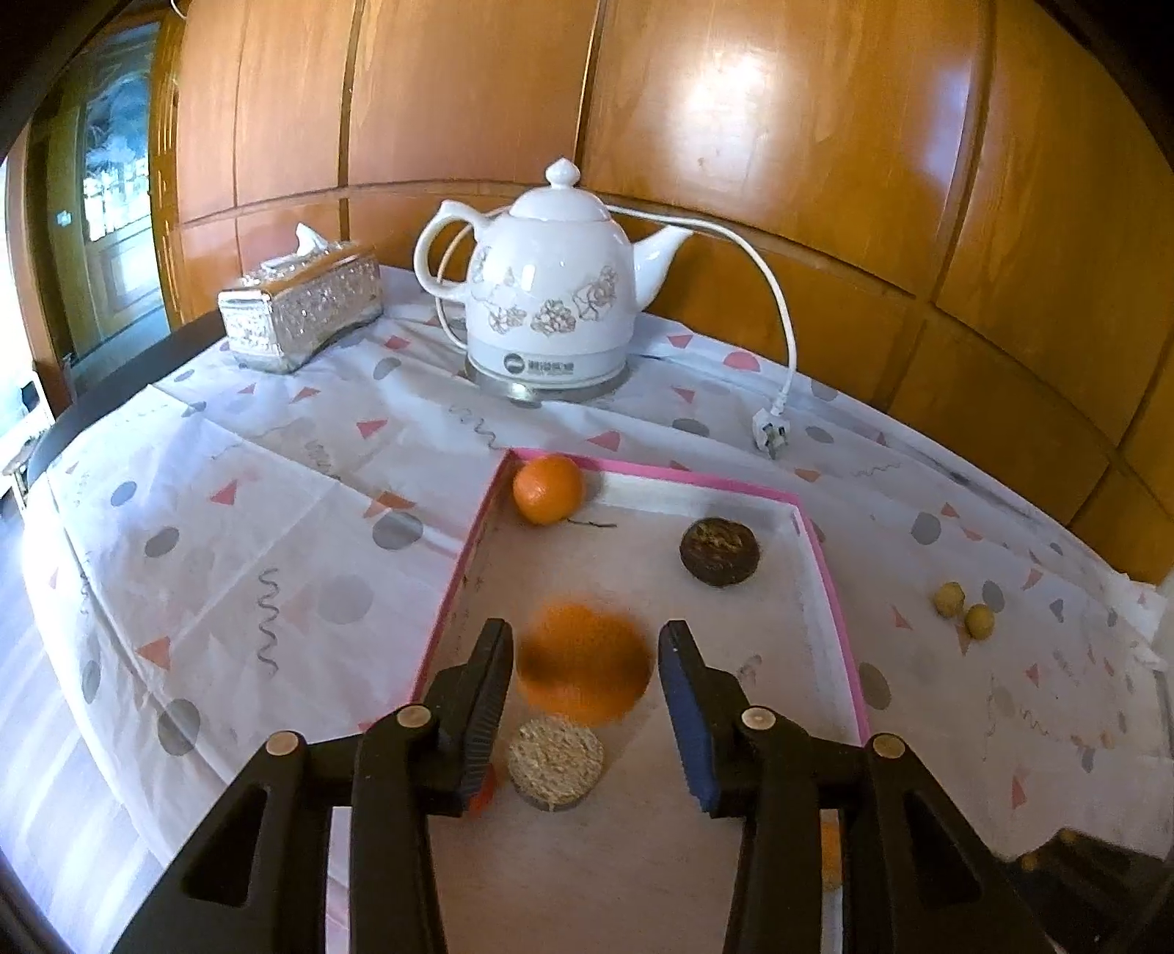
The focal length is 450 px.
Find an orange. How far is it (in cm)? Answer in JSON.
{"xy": [548, 488], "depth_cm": 23.7}
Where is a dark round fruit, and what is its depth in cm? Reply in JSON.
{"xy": [719, 551], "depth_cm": 22.9}
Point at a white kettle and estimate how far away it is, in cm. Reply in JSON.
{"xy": [556, 286], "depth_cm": 30.1}
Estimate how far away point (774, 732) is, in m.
0.071
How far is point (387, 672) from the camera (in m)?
0.182
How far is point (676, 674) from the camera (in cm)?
9.9
